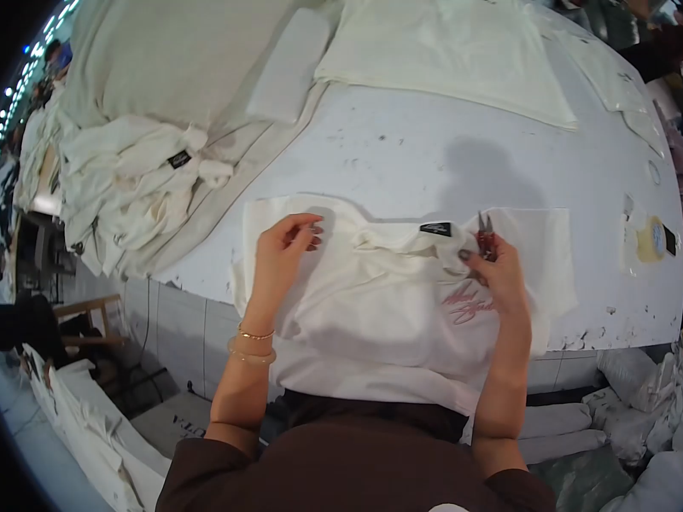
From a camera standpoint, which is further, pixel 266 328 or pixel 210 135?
pixel 210 135

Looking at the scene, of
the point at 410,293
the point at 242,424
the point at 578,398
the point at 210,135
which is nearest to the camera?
the point at 242,424

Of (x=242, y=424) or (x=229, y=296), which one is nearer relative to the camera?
(x=242, y=424)

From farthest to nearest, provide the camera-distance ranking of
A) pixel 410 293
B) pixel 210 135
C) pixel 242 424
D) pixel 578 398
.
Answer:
1. pixel 578 398
2. pixel 210 135
3. pixel 410 293
4. pixel 242 424

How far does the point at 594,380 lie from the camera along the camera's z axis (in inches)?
35.07

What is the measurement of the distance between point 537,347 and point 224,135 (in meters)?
0.690

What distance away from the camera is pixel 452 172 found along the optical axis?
15.41 inches

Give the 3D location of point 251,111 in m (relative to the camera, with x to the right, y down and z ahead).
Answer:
(-0.173, -0.261, 0.408)

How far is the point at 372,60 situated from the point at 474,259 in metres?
0.428

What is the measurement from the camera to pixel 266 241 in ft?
1.046

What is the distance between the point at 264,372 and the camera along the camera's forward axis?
1.055 ft

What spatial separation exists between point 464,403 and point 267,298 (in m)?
0.374

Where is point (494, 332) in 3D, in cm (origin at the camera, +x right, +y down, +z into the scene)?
(24.1, 12.4, 35.4)

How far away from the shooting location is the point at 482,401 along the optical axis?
12.29 inches

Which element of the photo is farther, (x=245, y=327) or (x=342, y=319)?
(x=342, y=319)

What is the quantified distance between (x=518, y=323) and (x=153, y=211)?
23.97 inches

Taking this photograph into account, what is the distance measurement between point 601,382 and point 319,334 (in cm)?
182.4

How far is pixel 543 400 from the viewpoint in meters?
0.926

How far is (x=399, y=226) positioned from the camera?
359mm

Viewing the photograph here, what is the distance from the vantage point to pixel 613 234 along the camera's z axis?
32.9cm

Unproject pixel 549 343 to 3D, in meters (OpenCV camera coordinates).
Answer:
(0.367, 0.161, 0.341)

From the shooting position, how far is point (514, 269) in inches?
11.54

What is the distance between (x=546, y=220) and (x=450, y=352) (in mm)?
291
